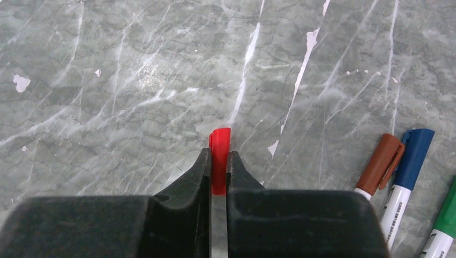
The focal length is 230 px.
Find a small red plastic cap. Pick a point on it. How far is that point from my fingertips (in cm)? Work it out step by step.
Where the fingertips would meet: pixel (223, 157), depth ≈ 14.9 cm
Small red plastic cap: pixel (220, 135), depth ≈ 14.6 cm
Forward = object depth - fingertip depth = 14.6 - 14.9 = -0.3 cm
Right of the fingertips ≈ -0.1 cm
Down from the fingertips ≈ -1.4 cm
Total distance = √(forward² + right² + down²) = √((-0.3)² + (-0.1)² + (-1.4)²) = 1.4 cm
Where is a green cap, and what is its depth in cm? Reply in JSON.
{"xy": [443, 223], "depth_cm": 14.4}
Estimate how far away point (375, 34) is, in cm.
16.9
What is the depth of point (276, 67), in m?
0.165
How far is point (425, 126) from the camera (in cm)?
16.0
